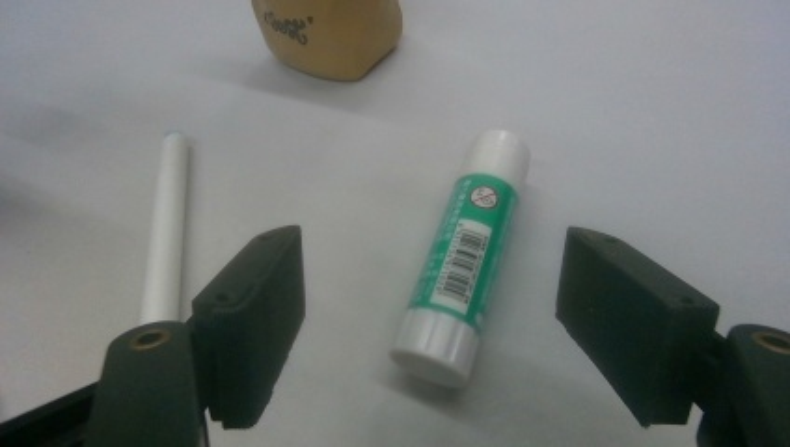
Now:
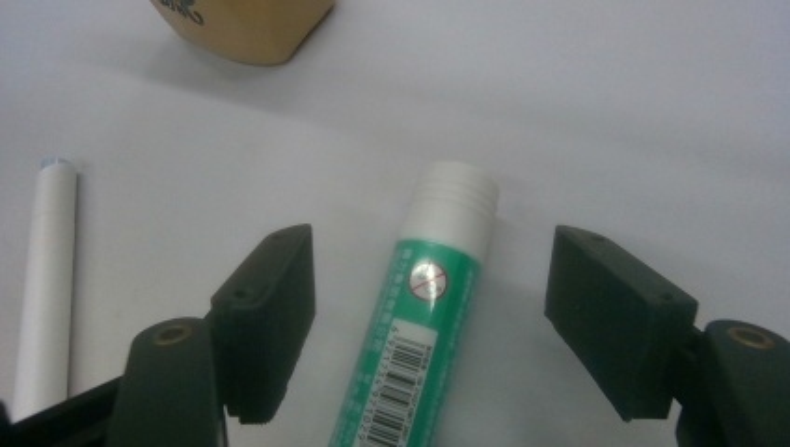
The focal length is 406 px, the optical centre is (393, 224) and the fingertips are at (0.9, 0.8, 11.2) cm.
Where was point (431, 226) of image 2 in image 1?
[484, 166]
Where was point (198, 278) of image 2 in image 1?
[285, 218]
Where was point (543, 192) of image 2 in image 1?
[562, 171]
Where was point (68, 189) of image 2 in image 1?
[184, 153]
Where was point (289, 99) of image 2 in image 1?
[360, 104]
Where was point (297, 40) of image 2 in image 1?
[369, 65]
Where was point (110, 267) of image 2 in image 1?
[214, 209]
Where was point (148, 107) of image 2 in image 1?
[246, 104]
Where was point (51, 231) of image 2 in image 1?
[173, 177]
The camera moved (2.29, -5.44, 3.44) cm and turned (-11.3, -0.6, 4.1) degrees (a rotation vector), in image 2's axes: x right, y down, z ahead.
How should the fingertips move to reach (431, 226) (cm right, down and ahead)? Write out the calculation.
In image 1: (484, 166)
Lens distortion: small
With the camera's turn undone = (484, 166) rotated by (11.3, 0.6, -4.1) degrees = (486, 74)
Parallax in y = 74 - 226 = -152 px
Pixels from centre = 74 - 224 = -150 px
Depth = (focal length × move down - pixels from centre × move ahead) / parallax = (406 × (-5.44) - (-150) × 3.44) / (-152) = (-2208.64 - (-516)) / (-152) = -1692.64 / (-152) = 11.1 cm
Right of the camera = (x - centre x) × depth / focal length = (431 - 393) × 11.1 / 406 = 1.0 cm
Down from the camera = (y - centre y) × depth / focal length = (226 - 224) × 11.1 / 406 = 0.1 cm
From the fingertips = (right, down, depth) - fingertips = (1.0, 0.1, 11.1) - (0.9, 0.8, 11.2) = (0.1, -0.7, -0.1) cm
Between the fingers? yes
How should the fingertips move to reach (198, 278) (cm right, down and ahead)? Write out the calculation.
In image 1: (285, 218)
Lens distortion: small
With the camera's turn undone = (285, 218) rotated by (11.3, 0.6, -4.1) degrees = (284, 145)
Parallax in y = 145 - 278 = -133 px
Pixels from centre = 145 - 224 = -79 px
Depth = (focal length × move down - pixels from centre × move ahead) / parallax = (406 × (-5.44) - (-79) × 3.44) / (-133) = (-2208.64 - (-271.76)) / (-133) = -1936.88 / (-133) = 14.6 cm
Right of the camera = (x - centre x) × depth / focal length = (198 - 393) × 14.6 / 406 = -7.0 cm
Down from the camera = (y - centre y) × depth / focal length = (278 - 224) × 14.6 / 406 = 1.9 cm
From the fingertips = (right, down, depth) - fingertips = (-7.0, 1.9, 14.6) - (0.9, 0.8, 11.2) = (-7.9, 1.1, 3.4) cm
Between the fingers? no
